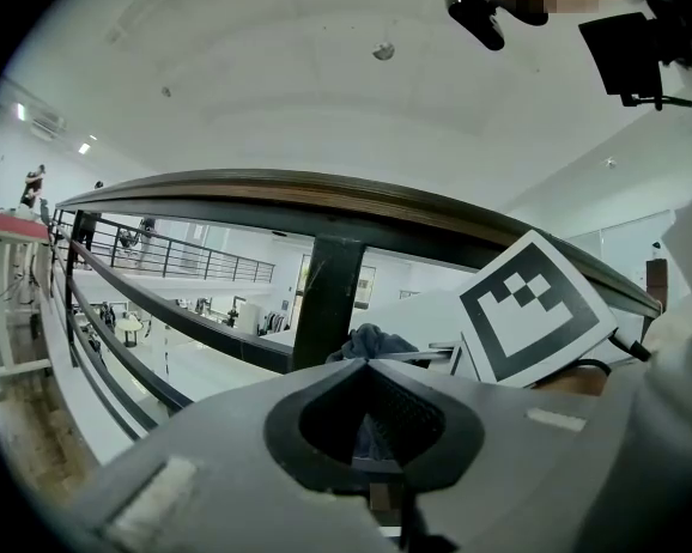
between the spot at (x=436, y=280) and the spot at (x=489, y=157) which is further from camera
spot at (x=436, y=280)
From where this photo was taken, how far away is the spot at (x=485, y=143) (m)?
1.90
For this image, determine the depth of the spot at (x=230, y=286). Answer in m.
5.08
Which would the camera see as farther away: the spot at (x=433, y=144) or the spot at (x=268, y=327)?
spot at (x=268, y=327)
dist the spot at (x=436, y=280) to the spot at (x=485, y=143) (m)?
3.00
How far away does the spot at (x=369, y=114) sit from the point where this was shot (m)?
2.36
